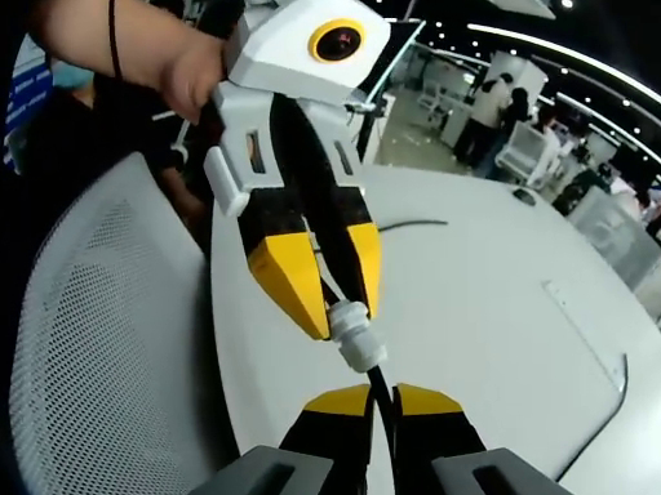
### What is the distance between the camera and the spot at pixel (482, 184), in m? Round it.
0.77

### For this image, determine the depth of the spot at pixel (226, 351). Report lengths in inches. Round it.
10

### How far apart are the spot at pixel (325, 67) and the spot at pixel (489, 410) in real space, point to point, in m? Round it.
0.36

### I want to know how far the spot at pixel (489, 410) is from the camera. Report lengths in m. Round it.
0.23

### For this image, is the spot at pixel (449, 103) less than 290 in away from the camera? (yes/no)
yes

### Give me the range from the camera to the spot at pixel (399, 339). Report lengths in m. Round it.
0.30

